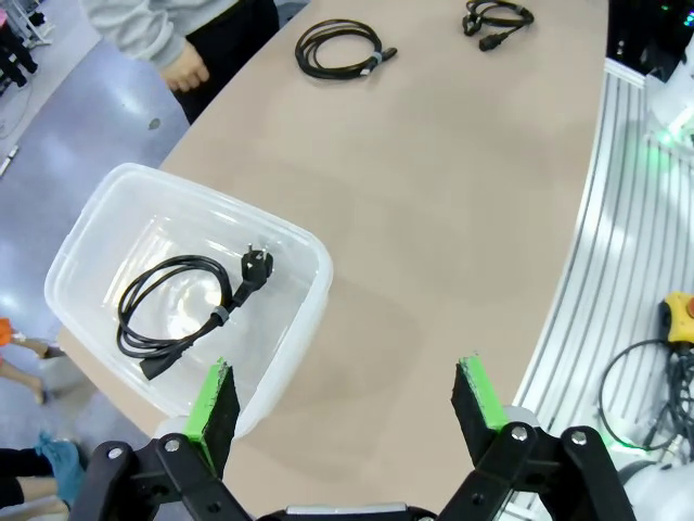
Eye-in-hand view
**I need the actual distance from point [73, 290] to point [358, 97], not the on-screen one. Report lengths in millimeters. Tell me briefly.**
Somewhere around 493 millimeters.

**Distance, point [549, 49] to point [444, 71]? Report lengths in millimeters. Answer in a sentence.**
I get 225 millimeters.

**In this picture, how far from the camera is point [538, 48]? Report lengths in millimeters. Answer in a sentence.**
It's 572 millimeters away.

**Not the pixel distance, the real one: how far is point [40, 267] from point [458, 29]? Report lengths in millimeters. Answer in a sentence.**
It's about 2194 millimeters.

